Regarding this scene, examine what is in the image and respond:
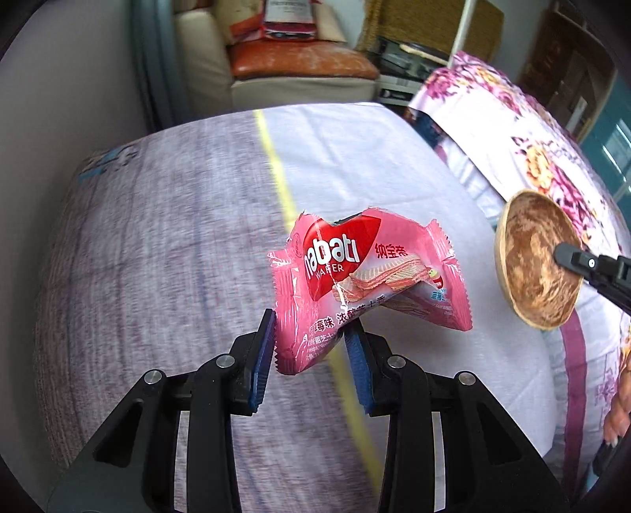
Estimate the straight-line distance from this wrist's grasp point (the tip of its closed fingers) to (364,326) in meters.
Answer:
0.069

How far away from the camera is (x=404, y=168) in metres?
0.282

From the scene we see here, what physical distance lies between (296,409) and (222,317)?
88mm

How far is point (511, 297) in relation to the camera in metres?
0.115

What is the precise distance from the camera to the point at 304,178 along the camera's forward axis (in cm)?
24.9

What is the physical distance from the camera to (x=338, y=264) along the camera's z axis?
9.8cm

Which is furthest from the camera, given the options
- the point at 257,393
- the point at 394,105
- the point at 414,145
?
the point at 394,105

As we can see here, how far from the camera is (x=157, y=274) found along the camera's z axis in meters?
0.182

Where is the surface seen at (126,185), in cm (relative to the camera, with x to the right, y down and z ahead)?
(-22.4, -8.8, 22.7)

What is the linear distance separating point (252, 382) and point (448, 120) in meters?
0.736

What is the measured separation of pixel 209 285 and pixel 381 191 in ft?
0.652

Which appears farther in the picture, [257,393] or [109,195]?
[109,195]

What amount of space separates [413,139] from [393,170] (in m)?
0.110

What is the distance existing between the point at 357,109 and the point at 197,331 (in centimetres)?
39.3

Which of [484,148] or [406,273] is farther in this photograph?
[484,148]

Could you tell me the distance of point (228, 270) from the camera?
7.54 inches

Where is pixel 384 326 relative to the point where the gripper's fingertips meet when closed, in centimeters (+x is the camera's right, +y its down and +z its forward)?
(6.0, 2.0, 5.2)

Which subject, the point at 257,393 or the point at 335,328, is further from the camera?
the point at 335,328

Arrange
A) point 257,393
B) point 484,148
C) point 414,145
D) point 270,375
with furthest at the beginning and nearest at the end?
1. point 484,148
2. point 414,145
3. point 270,375
4. point 257,393

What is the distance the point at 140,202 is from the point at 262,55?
92.2cm

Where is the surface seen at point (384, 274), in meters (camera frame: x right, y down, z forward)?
(0.031, 0.007, 0.098)

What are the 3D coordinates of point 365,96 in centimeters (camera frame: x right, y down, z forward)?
(26.0, -74.2, 92.3)

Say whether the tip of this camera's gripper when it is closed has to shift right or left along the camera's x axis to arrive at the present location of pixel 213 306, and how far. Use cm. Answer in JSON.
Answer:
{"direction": "left", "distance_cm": 7.4}

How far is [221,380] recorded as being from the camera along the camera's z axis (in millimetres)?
66

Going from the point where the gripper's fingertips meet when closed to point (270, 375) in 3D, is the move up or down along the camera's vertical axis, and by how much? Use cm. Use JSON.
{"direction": "down", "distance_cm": 4.9}

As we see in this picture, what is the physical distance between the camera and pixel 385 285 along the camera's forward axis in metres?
0.095

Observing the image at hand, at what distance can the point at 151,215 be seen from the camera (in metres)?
0.210
